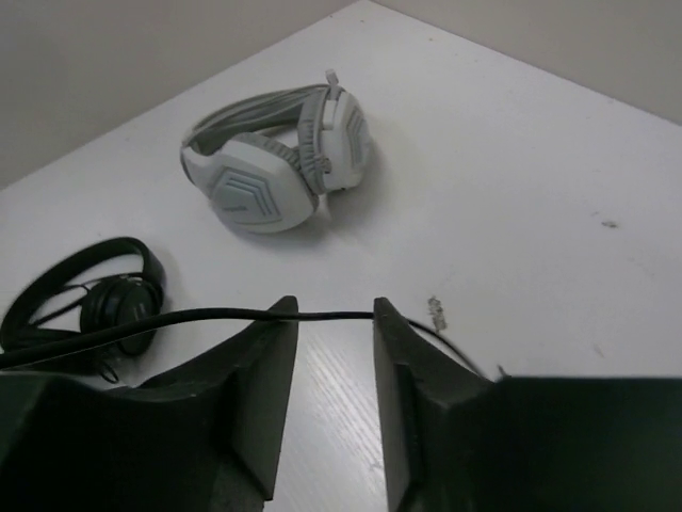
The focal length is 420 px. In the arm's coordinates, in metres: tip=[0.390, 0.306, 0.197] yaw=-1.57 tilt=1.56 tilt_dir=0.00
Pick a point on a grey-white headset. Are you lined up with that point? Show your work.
Grey-white headset: at (276, 161)
Spot straight below the gripper: (392, 444)
Error right in the image ≈ -0.077 m
Error up in the image ≈ 0.207 m
Image right, in the arm's axes = (cos(yaw), sin(yaw)) = (cos(-1.57), sin(-1.57)) = (0.001, -1.000)
Image up, in the arm's axes = (-sin(yaw), cos(yaw)) = (1.000, 0.001)
Move = error right * image right + error up * image up = -0.077 * (0.001, -1.000) + 0.207 * (1.000, 0.001) = (0.207, 0.077) m
New position = tip + move = (0.390, 0.306) + (0.207, 0.077) = (0.597, 0.383) m
Length of the move = sqrt(0.207^2 + 0.077^2) = 0.221 m
Lined up (within 0.02 m)? 0.221 >= 0.02, so no
